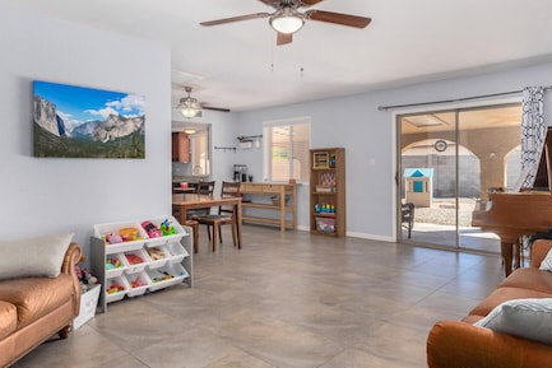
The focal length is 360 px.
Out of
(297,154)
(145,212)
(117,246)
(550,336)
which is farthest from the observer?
(297,154)

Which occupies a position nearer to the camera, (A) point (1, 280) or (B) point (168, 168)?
(A) point (1, 280)

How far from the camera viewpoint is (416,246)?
5.55m

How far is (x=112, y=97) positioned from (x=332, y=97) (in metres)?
4.11

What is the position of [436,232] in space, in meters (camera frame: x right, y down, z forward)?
(2.54, 0.75, 5.71)

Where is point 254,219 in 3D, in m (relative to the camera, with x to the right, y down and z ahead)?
(-0.44, 0.73, 7.66)

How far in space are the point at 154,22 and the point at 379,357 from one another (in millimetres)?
3194

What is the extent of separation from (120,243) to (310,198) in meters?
4.08

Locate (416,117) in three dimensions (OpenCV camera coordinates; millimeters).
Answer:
(2198, -1045, 5590)

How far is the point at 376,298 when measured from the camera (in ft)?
10.7

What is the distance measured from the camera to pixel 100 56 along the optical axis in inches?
133

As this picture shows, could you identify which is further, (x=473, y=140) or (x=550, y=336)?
(x=473, y=140)

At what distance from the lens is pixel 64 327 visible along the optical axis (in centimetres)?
252

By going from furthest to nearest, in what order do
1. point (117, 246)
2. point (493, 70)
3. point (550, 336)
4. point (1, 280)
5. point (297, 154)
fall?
point (297, 154), point (493, 70), point (117, 246), point (1, 280), point (550, 336)

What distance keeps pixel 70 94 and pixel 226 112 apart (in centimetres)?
510

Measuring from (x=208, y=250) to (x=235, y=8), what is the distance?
11.3ft

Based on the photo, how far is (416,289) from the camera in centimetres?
351

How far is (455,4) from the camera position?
279 centimetres

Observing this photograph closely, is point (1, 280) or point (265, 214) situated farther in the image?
point (265, 214)

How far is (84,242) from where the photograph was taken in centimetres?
333

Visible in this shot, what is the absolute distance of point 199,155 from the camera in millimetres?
8362

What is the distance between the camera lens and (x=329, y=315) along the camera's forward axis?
9.56ft

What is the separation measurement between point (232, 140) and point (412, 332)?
20.9ft
